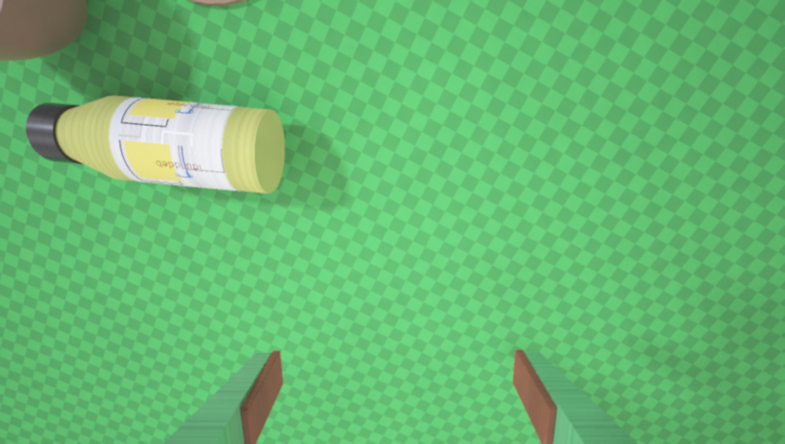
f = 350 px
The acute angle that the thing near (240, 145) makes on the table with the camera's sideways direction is 5°.
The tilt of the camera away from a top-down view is 16°.
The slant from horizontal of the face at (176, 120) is 37°.
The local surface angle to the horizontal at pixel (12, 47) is 87°.
